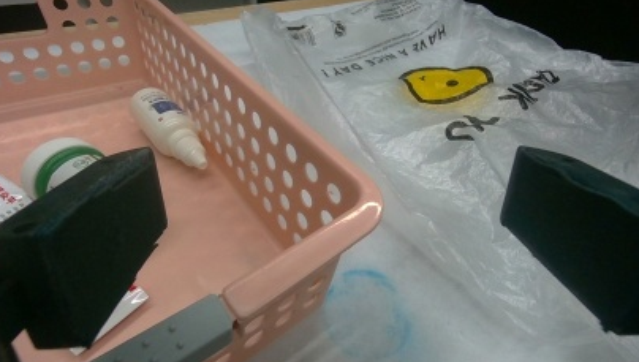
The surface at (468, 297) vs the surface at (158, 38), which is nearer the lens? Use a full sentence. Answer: Out of the surface at (468, 297) and the surface at (158, 38), closest to the camera is the surface at (468, 297).
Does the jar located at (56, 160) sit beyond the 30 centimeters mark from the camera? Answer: No
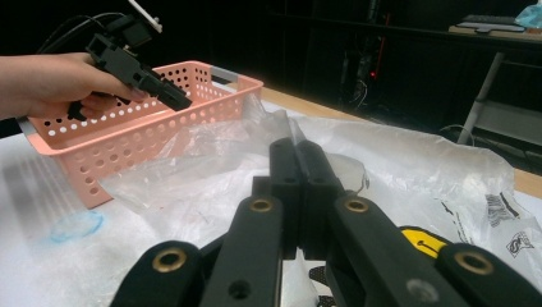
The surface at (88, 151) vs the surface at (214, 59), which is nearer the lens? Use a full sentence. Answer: Out of the surface at (88, 151) and the surface at (214, 59), closest to the camera is the surface at (88, 151).
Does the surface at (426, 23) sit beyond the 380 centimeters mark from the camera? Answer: No
